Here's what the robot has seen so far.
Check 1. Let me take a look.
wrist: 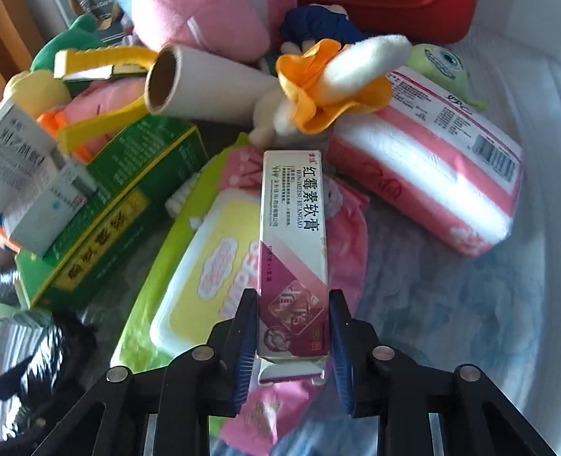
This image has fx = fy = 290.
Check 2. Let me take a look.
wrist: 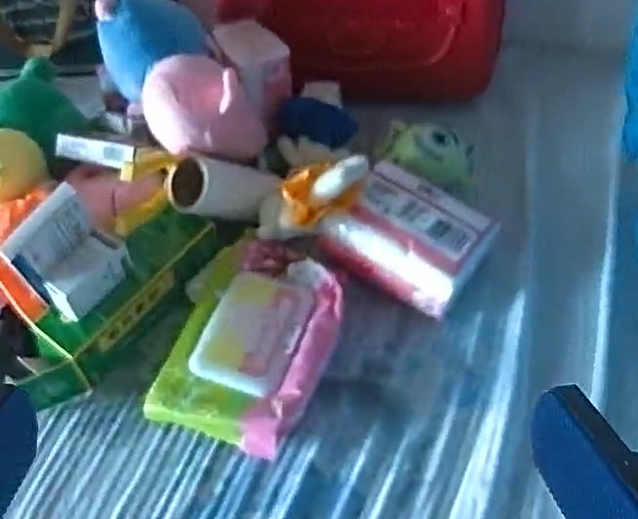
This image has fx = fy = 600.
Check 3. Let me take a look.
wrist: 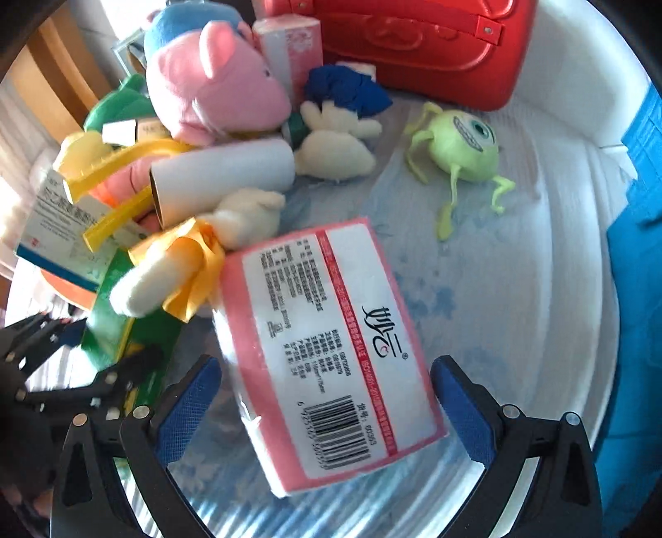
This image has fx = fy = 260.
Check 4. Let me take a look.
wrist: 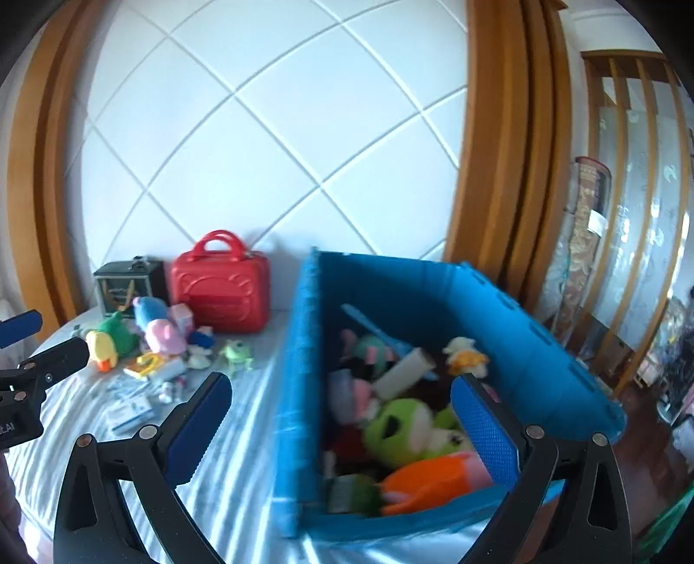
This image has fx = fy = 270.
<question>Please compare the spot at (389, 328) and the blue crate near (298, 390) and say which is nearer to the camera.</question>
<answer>The blue crate near (298, 390)</answer>
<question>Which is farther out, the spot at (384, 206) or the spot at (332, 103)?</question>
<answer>The spot at (384, 206)</answer>
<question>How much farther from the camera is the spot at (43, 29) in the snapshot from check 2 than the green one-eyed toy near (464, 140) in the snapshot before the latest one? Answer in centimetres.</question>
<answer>51.2 cm</answer>
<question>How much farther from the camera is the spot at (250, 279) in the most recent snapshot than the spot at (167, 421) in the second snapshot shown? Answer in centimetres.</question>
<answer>27.1 cm</answer>
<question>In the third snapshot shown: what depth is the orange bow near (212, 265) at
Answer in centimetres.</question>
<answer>11.1 cm</answer>
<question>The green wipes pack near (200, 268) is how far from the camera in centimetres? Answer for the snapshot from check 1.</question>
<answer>13.5 cm</answer>
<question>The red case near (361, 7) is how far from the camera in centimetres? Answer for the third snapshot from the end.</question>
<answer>52.8 cm</answer>
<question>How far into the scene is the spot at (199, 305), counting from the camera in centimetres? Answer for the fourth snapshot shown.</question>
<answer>68.2 cm</answer>
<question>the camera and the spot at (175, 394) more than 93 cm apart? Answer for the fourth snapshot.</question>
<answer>No</answer>
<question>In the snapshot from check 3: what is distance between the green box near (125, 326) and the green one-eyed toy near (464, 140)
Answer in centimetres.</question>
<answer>25.3 cm</answer>
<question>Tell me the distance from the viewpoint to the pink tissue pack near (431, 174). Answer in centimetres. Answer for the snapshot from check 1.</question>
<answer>12.9 cm</answer>
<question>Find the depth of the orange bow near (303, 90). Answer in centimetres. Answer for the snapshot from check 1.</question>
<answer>11.5 cm</answer>
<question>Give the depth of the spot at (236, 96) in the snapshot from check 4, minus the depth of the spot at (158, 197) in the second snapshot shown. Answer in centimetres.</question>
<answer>13.1 cm</answer>
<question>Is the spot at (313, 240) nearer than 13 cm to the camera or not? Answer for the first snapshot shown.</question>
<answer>Yes</answer>
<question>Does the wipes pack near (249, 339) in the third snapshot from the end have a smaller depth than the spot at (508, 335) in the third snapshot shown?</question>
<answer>No</answer>
